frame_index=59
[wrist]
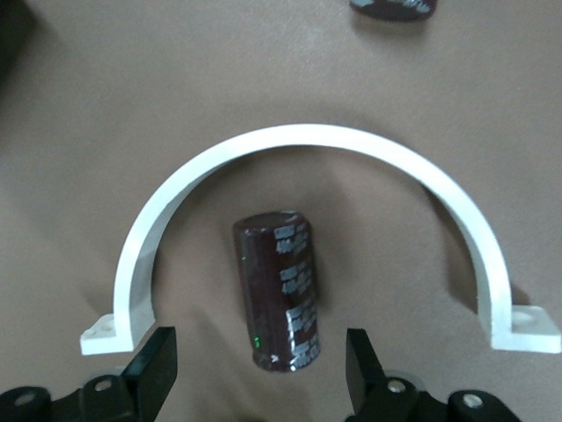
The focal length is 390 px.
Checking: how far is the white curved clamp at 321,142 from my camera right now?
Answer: About 14.6cm
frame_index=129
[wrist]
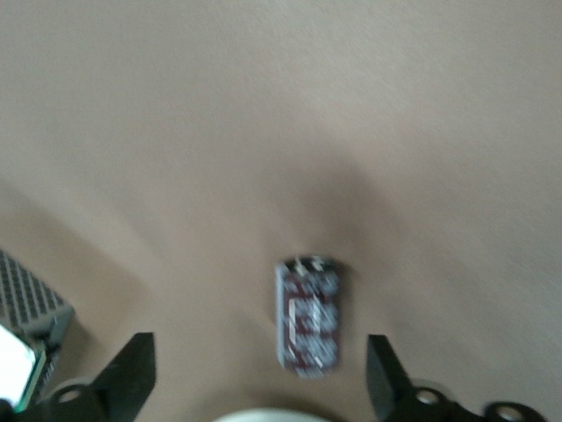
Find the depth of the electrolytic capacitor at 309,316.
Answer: About 16.5cm
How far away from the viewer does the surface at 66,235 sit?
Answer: About 23.0cm
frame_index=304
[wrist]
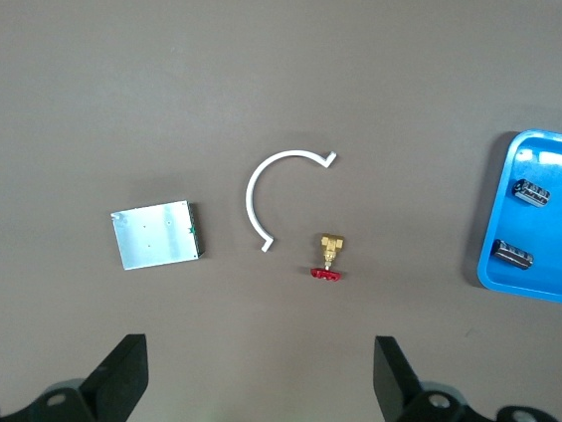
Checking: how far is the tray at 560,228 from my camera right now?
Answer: About 63.4cm
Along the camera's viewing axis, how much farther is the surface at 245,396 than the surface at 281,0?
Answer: About 10.1cm
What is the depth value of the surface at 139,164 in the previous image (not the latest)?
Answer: About 20.5cm
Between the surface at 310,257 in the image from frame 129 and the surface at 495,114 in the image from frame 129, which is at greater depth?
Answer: The surface at 310,257 in the image from frame 129
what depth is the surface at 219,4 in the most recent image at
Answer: About 61.2cm
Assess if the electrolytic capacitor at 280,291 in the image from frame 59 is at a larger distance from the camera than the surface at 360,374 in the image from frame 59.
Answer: Yep
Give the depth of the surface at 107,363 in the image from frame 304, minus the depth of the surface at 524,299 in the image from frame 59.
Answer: -4.0cm
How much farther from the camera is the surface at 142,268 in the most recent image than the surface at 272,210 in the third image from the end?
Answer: 51.1cm
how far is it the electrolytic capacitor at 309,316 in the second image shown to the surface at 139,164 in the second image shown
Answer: About 11.9cm
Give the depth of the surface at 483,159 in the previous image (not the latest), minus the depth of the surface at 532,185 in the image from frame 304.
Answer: -45.2cm
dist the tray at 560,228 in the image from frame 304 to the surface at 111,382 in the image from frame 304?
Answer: About 73.2cm
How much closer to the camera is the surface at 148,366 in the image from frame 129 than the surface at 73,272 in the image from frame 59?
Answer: 4.2cm
